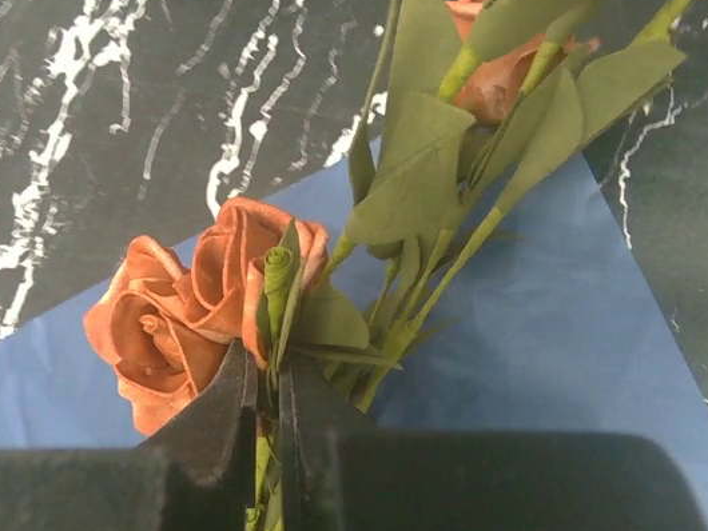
What lateral correction lines the TCP up with the paper at (x=568, y=362)? A rough figure will do. Write numbers in words.
right by nine centimetres
